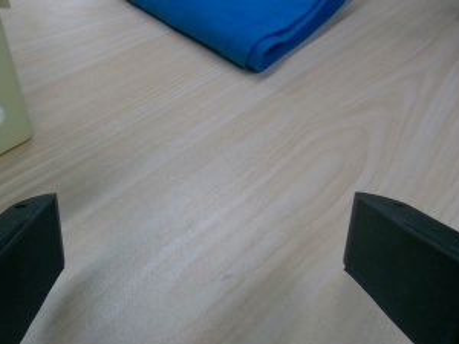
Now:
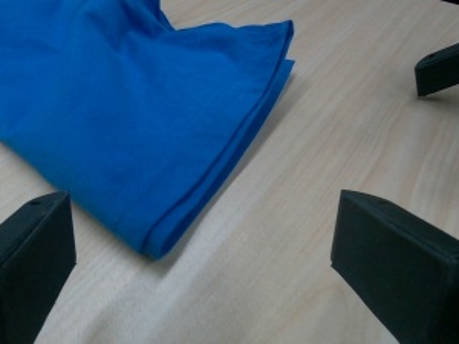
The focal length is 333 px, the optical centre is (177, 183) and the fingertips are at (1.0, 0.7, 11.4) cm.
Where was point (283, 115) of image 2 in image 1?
[349, 14]
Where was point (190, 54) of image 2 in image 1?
out of view
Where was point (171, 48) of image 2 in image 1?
out of view
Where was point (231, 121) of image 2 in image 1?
[309, 0]
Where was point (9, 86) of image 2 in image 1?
out of view
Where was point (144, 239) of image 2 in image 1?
[251, 49]
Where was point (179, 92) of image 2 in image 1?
out of view
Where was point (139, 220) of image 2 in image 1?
[249, 37]
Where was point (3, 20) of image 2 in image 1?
out of view
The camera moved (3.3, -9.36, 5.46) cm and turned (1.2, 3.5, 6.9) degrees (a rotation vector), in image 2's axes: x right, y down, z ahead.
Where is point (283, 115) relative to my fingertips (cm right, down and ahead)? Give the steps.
In image 1: (349, 14)
Lens distortion: small
With the camera's turn undone = (349, 14) rotated by (-1.2, -3.5, -6.9) degrees = (302, 10)
Parallax in y = 10 − 115 = -105 px
Pixels from centre = 10 − 183 = -173 px
Depth = (focal length × move down − pixels from centre × move ahead) ÷ parallax = (333 × (-9.36) − (-173) × 5.46) ÷ (-105) = (-3116.88 − (-944.58)) ÷ (-105) = -2172.3 ÷ (-105) = 20.7 cm
Right of the camera = (x − centre x) × depth ÷ focal length = (283 − 177) × 20.7 ÷ 333 = 6.6 cm
Down from the camera = (y − centre y) × depth ÷ focal length = (115 − 183) × 20.7 ÷ 333 = -4.2 cm
From the fingertips = (right, down, depth) − fingertips = (6.6, -4.2, 20.7) − (1.0, 0.7, 11.4) = (5.6, -4.9, 9.3) cm
If I closed now, would that point be between the fingertips? no
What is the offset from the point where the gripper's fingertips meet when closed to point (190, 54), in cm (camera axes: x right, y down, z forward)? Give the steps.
In image 1: out of view, so can't triangulate
Estimated depth ≈ 19.6 cm
Right of the camera = (x − centre x) × depth ÷ focal length = (190 − 177) × 19.6 ÷ 333 = 0.8 cm
Down from the camera = (y − centre y) × depth ÷ focal length = (54 − 183) × 19.6 ÷ 333 = -7.6 cm
From the fingertips = (right, down, depth) − fingertips = (0.8, -7.6, 19.6) − (1.0, 0.7, 11.4) = (-0.2, -8.3, 8.2) cm
If I closed now, would that point be between the fingertips? no
